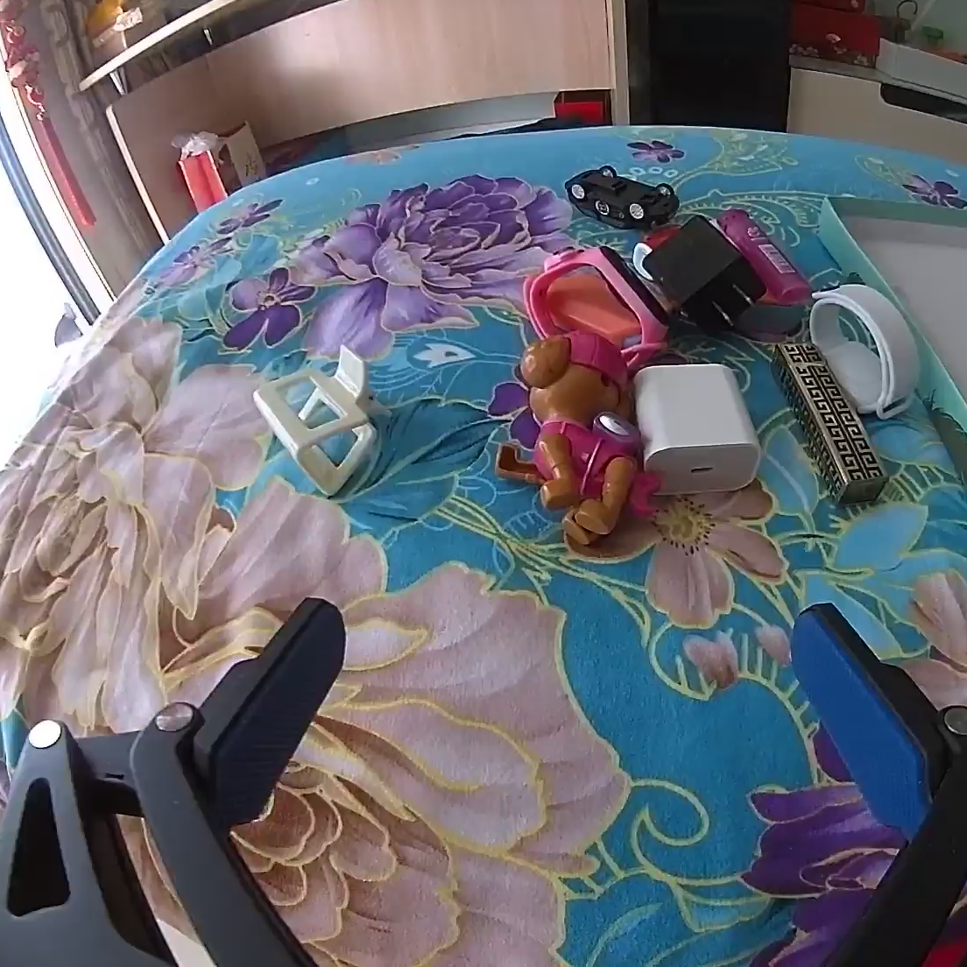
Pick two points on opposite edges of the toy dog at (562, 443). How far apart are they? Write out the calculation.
Actual size ≈ 5.2 cm
Endpoints: (496, 462), (632, 424)
Apparent size = √((632 - 496)² + (462 - 424)²) = 141 px
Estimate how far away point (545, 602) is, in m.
0.17
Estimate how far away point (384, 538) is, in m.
0.19
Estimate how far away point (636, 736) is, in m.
0.14
